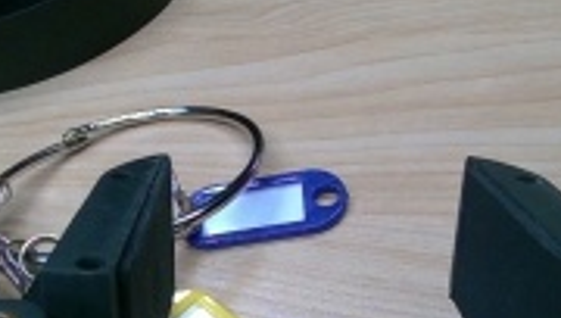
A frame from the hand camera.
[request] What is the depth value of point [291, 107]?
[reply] Somewhere near 8.8 inches.
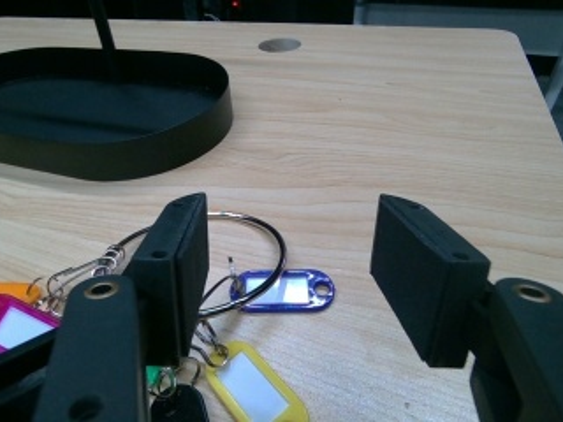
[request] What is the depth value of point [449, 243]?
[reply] Somewhere near 3.2 inches.
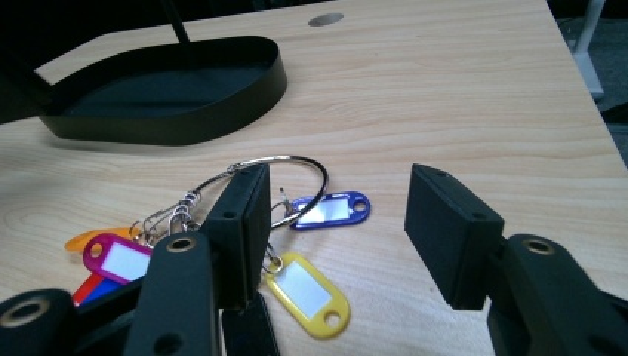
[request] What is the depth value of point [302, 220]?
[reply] Somewhere near 6.9 inches.
